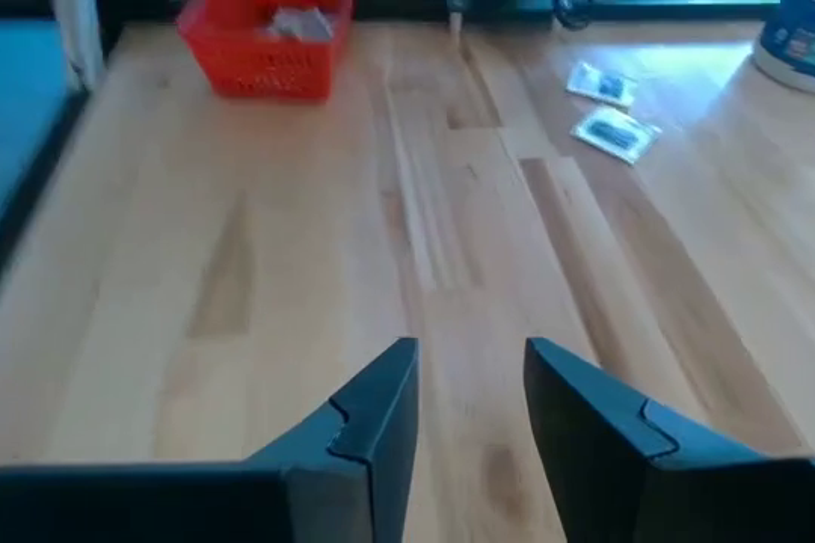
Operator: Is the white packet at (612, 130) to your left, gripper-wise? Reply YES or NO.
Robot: NO
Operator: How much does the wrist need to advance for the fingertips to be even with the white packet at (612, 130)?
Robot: Measured along the approach axis, the fingertips are short of the white packet at (612, 130) by 0.315 metres.
